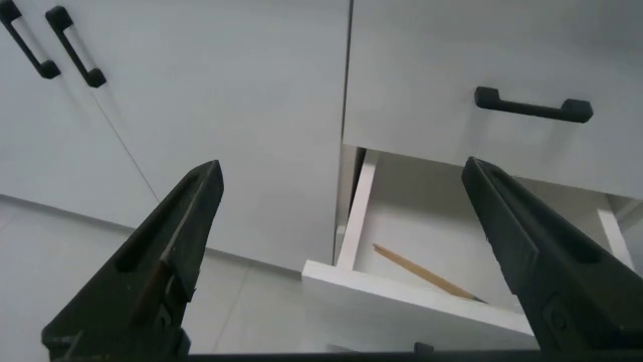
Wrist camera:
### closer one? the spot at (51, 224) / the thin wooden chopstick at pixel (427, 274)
The thin wooden chopstick at pixel (427, 274).

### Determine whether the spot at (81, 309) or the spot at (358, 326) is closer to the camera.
It looks like the spot at (81, 309) is nearer.

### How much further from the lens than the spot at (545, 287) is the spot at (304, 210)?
About 17.5 inches further away.

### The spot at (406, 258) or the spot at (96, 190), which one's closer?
The spot at (406, 258) is closer.

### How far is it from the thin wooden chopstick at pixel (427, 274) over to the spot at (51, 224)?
Around 37.8 inches, point to point.

